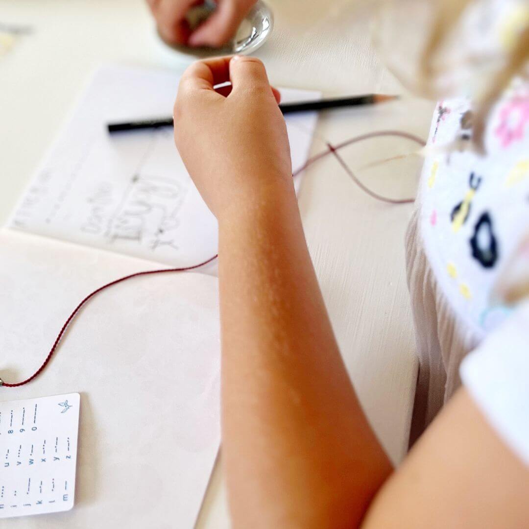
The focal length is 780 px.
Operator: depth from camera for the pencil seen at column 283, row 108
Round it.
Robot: It's roughly 46 cm from the lens.
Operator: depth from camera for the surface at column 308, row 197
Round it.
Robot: It's roughly 43 cm from the lens.
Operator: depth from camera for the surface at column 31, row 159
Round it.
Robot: It's roughly 46 cm from the lens.
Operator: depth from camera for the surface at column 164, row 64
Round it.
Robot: It's roughly 50 cm from the lens.
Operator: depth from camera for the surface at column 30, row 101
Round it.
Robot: It's roughly 49 cm from the lens.
